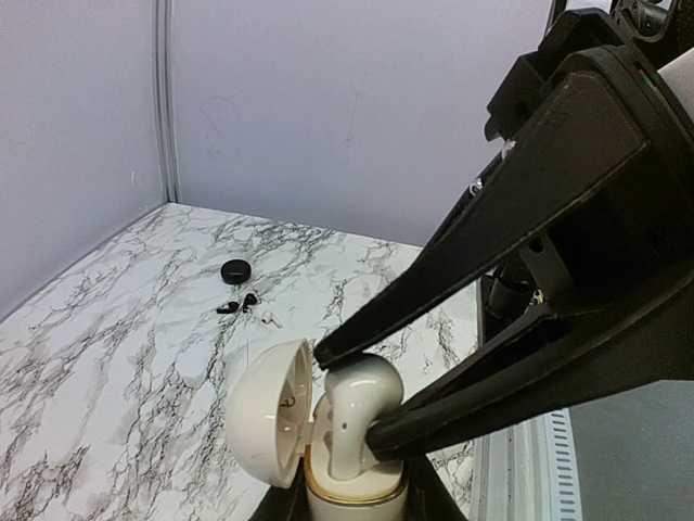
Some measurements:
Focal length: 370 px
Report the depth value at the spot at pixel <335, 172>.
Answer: around 71.8 centimeters
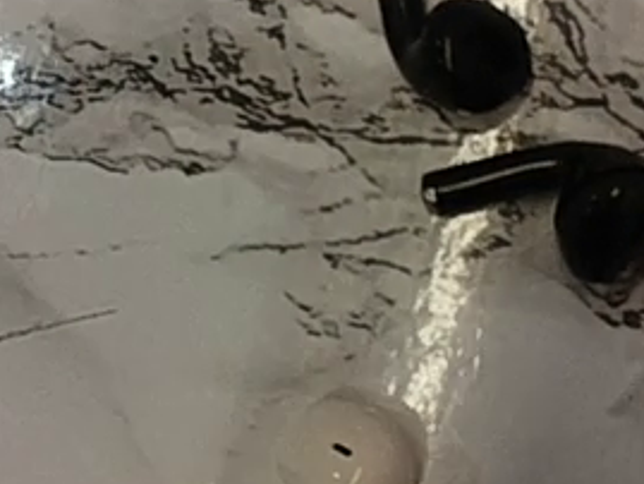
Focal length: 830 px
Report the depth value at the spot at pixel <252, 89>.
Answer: around 11.9 centimeters
